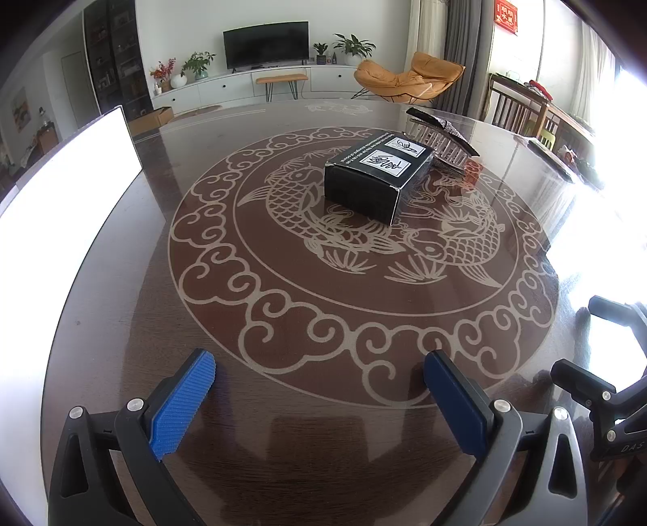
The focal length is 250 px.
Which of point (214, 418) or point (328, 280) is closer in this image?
point (214, 418)

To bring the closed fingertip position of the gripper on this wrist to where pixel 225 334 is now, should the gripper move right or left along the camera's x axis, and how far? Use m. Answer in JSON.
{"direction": "left", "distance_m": 0.047}

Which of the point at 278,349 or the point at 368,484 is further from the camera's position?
the point at 278,349

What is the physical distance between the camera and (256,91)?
1912 mm

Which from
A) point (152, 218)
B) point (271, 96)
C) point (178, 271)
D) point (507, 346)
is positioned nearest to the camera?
point (507, 346)

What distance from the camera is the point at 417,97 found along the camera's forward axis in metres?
1.288

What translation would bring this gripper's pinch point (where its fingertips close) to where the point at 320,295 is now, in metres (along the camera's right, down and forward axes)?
(0.002, -0.027, 0.005)

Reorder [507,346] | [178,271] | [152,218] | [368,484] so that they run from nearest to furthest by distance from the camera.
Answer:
[368,484], [507,346], [178,271], [152,218]

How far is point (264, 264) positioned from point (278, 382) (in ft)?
0.234

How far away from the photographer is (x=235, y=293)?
0.136 metres

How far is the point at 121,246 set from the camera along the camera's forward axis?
164 mm

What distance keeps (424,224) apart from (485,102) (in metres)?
2.419

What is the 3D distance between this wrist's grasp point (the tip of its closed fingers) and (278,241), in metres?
0.071

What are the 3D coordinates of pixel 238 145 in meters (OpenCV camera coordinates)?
(-0.094, -0.165, 0.260)

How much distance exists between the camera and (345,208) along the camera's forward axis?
0.179 meters

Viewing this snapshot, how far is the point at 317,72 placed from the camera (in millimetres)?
1811

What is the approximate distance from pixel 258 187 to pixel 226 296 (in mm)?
109

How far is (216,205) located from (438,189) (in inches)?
7.73

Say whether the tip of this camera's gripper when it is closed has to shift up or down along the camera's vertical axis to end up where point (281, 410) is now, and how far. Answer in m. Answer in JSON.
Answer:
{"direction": "down", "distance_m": 0.023}

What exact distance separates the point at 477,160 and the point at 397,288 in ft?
0.883

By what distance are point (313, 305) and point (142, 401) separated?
95 millimetres

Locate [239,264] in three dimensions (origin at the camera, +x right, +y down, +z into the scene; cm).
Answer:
(-4.7, -1.0, 14.9)

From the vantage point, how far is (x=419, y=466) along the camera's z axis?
81 mm

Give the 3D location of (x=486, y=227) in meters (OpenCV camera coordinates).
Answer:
(0.146, -0.046, 0.173)

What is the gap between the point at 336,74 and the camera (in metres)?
1.833

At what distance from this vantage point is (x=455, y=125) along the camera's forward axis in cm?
35.4

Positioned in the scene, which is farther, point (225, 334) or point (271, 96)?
point (271, 96)
